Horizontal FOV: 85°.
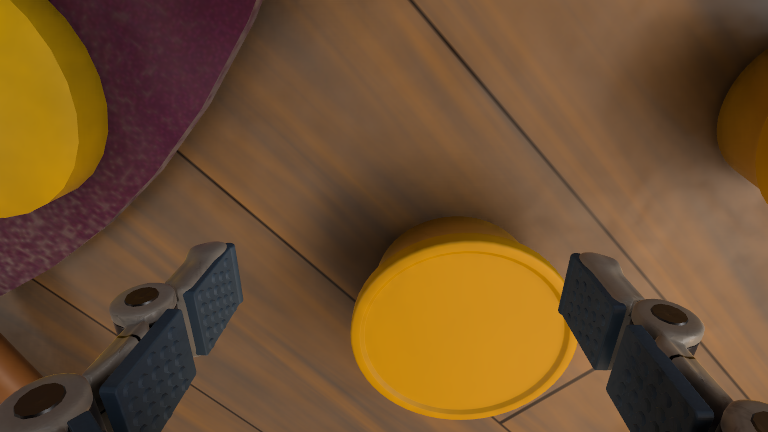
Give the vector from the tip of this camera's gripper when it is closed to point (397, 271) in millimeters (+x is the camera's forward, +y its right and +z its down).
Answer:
(57, 1, 6)

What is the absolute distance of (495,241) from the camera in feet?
0.620

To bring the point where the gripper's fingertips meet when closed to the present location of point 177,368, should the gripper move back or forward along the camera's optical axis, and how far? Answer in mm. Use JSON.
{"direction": "back", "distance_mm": 35}

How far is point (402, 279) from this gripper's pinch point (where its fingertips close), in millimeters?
61

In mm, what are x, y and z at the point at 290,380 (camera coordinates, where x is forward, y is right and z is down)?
(295, -66, 116)

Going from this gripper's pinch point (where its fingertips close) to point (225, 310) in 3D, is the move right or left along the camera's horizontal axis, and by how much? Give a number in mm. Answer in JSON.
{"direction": "left", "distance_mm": 54}

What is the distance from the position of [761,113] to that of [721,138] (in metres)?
0.031

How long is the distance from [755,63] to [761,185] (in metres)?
0.060

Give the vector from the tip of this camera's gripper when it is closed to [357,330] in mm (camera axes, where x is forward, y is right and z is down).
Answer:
(72, -19, 38)

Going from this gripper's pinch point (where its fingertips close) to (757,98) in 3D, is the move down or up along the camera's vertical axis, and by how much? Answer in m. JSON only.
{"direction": "up", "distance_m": 0.070}

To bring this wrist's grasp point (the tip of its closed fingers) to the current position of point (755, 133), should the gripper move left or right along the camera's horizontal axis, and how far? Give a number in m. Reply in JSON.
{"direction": "right", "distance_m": 0.154}

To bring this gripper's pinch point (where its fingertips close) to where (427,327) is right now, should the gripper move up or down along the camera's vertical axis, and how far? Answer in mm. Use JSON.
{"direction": "down", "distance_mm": 36}

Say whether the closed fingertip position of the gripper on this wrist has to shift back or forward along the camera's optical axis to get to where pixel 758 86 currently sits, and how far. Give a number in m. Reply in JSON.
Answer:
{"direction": "forward", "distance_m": 0.044}

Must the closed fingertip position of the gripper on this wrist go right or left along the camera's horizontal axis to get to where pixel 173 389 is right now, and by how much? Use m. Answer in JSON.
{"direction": "left", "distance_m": 0.056}

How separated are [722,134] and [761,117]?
29 millimetres

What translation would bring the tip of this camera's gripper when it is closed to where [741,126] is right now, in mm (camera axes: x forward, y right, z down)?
(50, 156, -60)

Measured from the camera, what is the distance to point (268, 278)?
26.0 centimetres

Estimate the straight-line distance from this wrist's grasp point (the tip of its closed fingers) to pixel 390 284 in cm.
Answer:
6.3

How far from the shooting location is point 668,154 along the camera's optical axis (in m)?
0.217

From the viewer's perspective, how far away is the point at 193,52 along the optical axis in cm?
18.8
